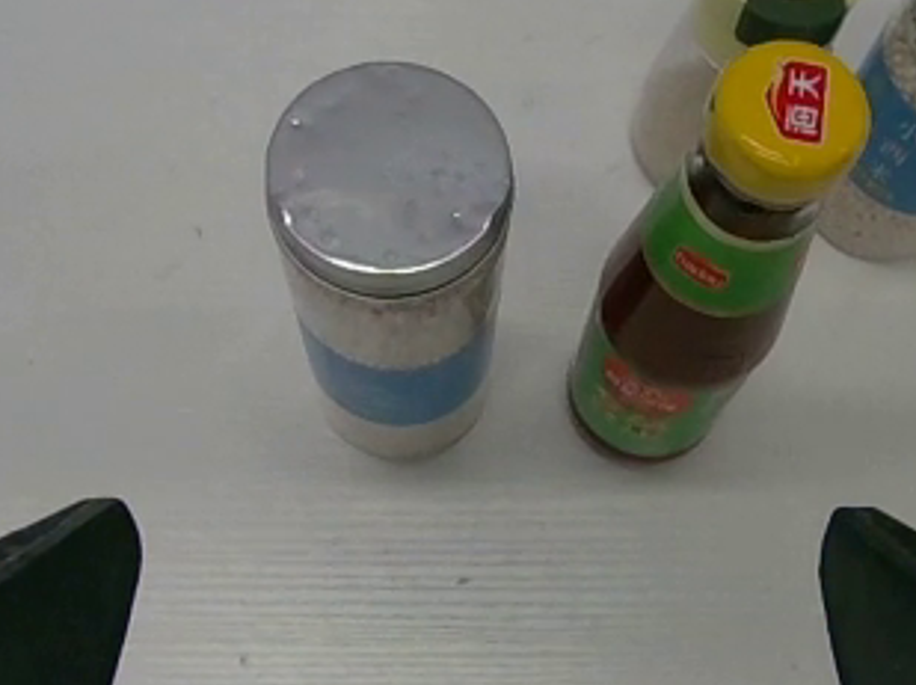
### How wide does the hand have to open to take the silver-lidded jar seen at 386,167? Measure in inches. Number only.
1.9

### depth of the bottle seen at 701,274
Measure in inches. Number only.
10.6

